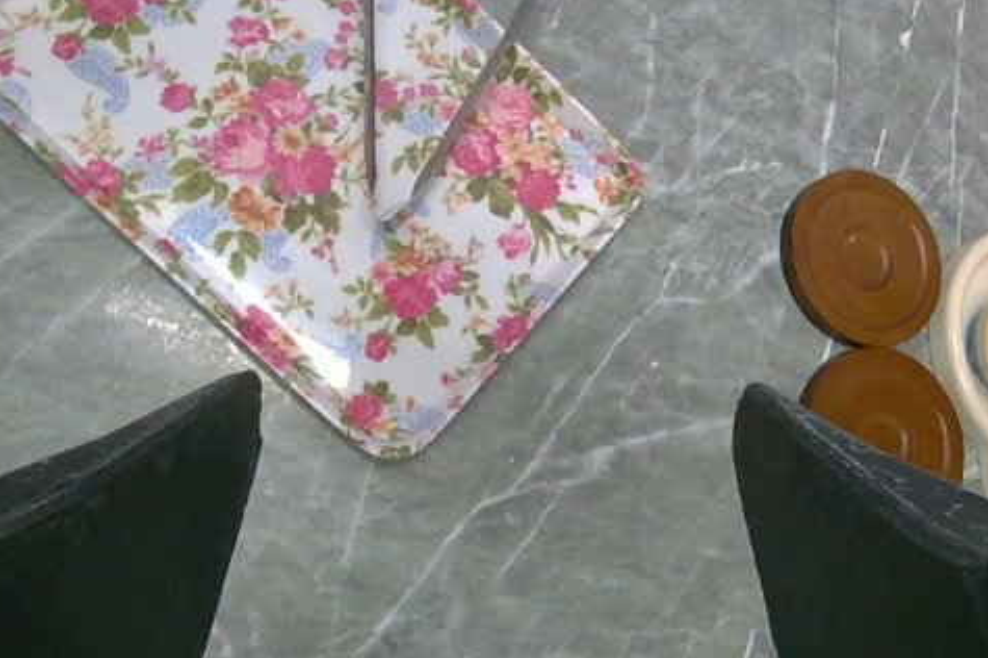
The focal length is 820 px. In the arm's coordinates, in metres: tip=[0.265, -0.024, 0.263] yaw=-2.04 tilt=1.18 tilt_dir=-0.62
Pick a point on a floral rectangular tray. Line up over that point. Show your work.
Floral rectangular tray: at (167, 44)
Going straight down, the gripper lands at: (337, 474)
Offset right in the picture ≈ -0.098 m
Offset up in the picture ≈ 0.202 m
Picture right, in the arm's axes = (cos(yaw), sin(yaw)) = (cos(-2.04), sin(-2.04)) = (-0.452, -0.892)
Picture up, in the arm's axes = (-sin(yaw), cos(yaw)) = (0.892, -0.452)
Move = offset right × picture right + offset up × picture up = -0.098 × (-0.452, -0.892) + 0.202 × (0.892, -0.452) = (0.224, -0.004) m
New position = tip + move = (0.265, -0.024) + (0.224, -0.004) = (0.489, -0.028) m
Distance to move = √(0.224² + (-0.004)²) = 0.224 m
Already lined up (within 0.02 m)? 0.224 ≥ 0.02, so no
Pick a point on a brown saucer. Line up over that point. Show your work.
Brown saucer: at (870, 390)
Going straight down, the gripper lands at: (337, 474)
Offset right in the picture ≈ 0.297 m
Offset up in the picture ≈ 0.056 m
Picture right, in the arm's axes = (cos(yaw), sin(yaw)) = (cos(-2.04), sin(-2.04)) = (-0.452, -0.892)
Picture up, in the arm's axes = (-sin(yaw), cos(yaw)) = (0.892, -0.452)
Move = offset right × picture right + offset up × picture up = 0.297 × (-0.452, -0.892) + 0.056 × (0.892, -0.452) = (-0.084, -0.290) m
New position = tip + move = (0.265, -0.024) + (-0.084, -0.290) = (0.181, -0.314) m
Distance to move = √((-0.084)² + (-0.290)²) = 0.302 m
Already lined up (within 0.02 m)? 0.302 ≥ 0.02, so no
